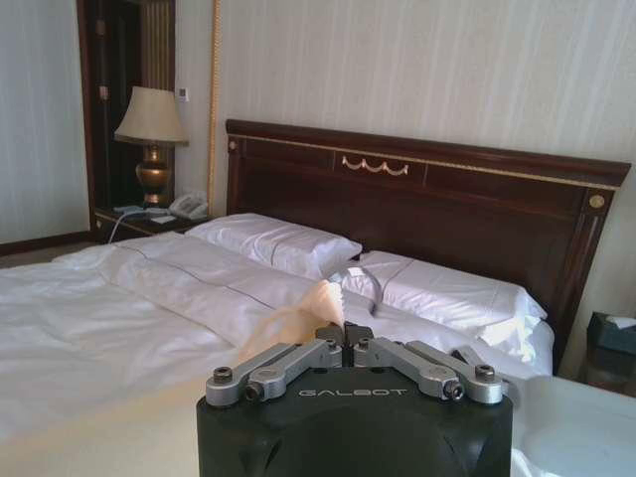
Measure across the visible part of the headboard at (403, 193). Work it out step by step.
Physical span ≈ 194.0 cm
Edge pixels: (227, 130), (591, 261)
Span in the image = √((591 − 227)² + (261 − 130)²) = 387 px
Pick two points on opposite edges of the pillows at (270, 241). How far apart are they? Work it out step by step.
Physical span ≈ 79.4 cm
Edge pixels: (201, 223), (345, 262)
Span in the image = √((345 − 201)² + (262 − 223)²) = 149 px
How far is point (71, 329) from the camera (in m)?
1.079
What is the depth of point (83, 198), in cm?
345.0
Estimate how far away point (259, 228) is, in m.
2.030
